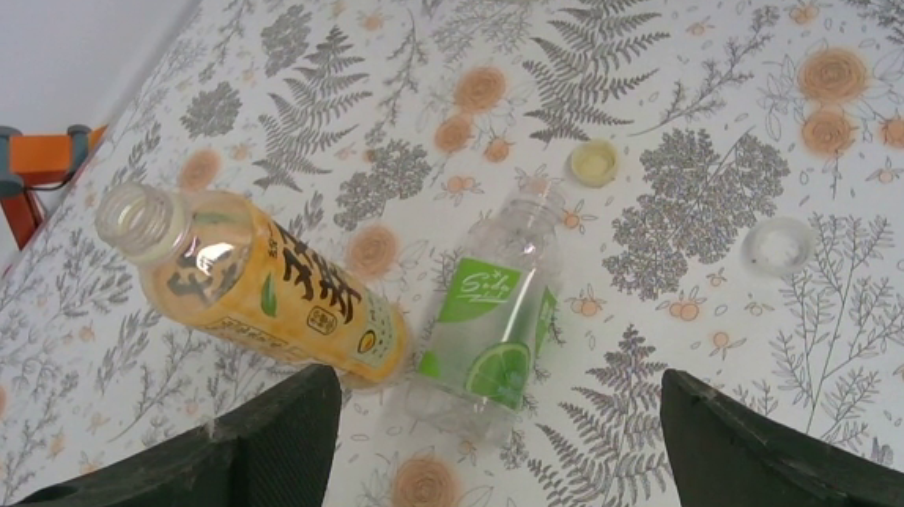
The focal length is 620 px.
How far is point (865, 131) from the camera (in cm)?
37.1
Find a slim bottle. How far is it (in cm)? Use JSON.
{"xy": [222, 270], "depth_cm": 25.5}
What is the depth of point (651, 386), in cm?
36.2
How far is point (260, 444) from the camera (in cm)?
10.1
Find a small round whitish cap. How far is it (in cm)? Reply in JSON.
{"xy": [778, 246], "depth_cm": 36.5}
